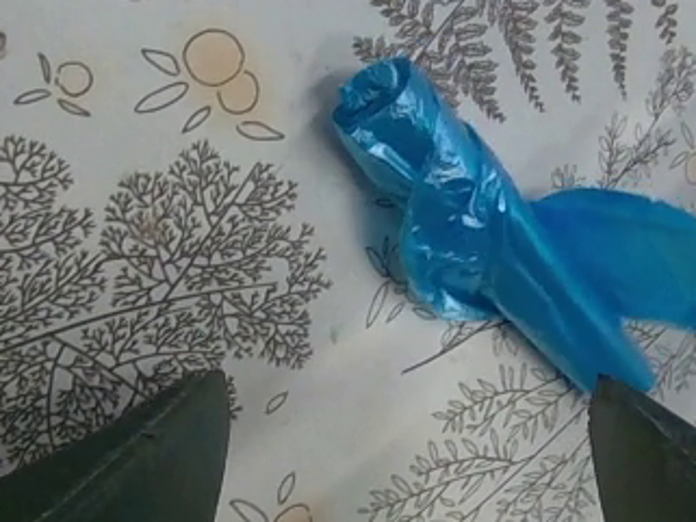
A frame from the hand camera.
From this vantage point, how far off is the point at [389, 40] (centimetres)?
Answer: The range from the camera to the point at [389, 40] is 17.2 cm.
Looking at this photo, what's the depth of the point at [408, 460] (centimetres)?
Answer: The point at [408, 460] sits 19.5 cm from the camera.
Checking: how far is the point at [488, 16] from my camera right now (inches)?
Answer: The distance from the camera to the point at [488, 16] is 7.3 in.
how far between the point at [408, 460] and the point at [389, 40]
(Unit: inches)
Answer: The direct distance between the point at [408, 460] and the point at [389, 40] works out to 3.7 in.
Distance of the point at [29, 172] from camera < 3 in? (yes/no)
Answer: No
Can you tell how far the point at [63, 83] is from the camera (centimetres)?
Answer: From the lens, the point at [63, 83] is about 13.9 cm away.
